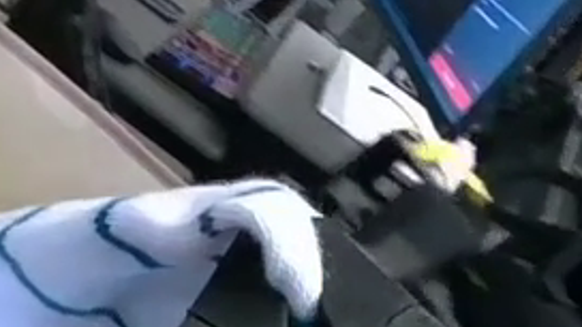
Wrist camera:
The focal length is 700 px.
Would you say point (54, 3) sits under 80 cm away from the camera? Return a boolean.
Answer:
True
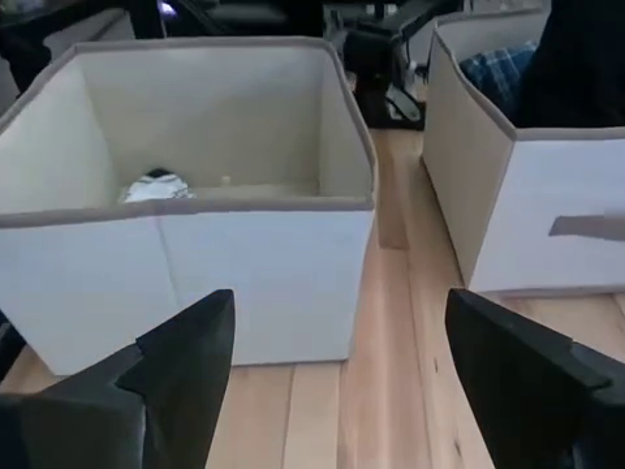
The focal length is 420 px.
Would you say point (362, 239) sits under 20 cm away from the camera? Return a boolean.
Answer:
False
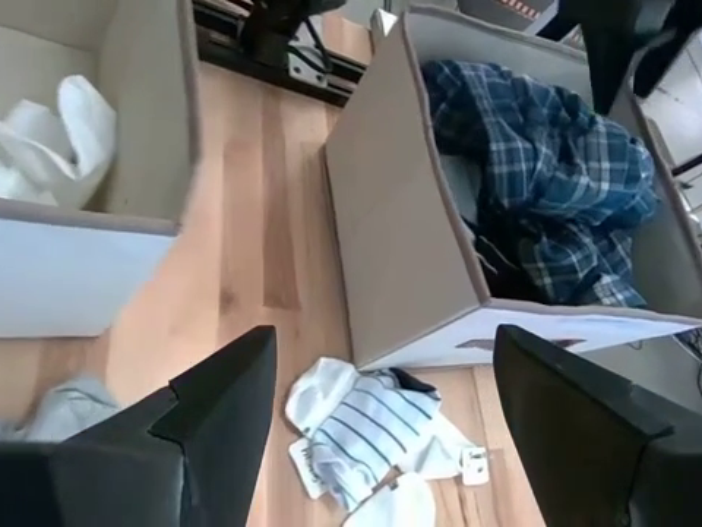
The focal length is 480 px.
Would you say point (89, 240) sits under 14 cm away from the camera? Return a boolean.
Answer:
False
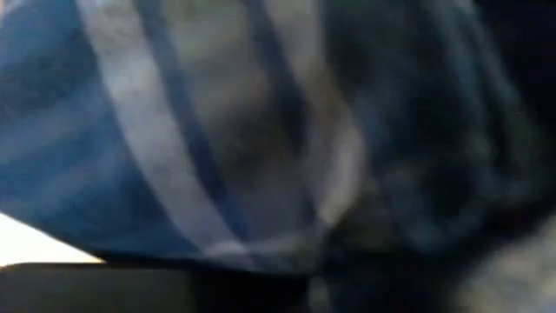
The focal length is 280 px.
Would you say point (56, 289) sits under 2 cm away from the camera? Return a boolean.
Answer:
False
